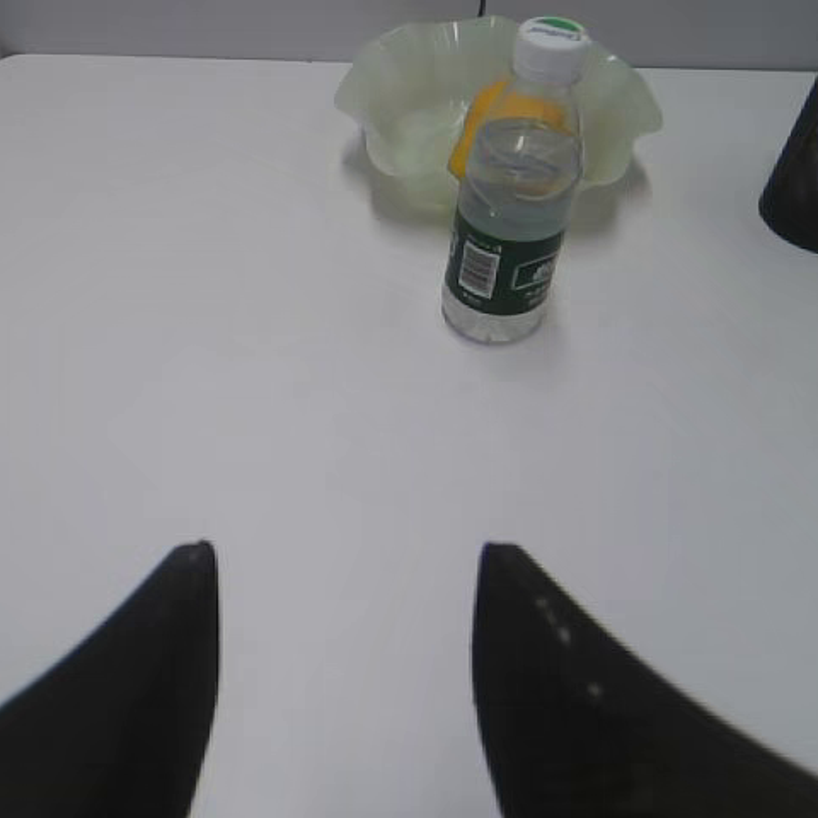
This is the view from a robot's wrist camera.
1. up or down in the picture so the gripper points at the bottle at pixel (x=524, y=162)
Reply in plain English.
Up from the camera's view.
2. Is the bottle at pixel (x=524, y=162) leftward or rightward of the gripper? Reply in plain English.
Right.
3. Range to the bottle at pixel (x=524, y=162)? Reply in plain English.
0.398 m.
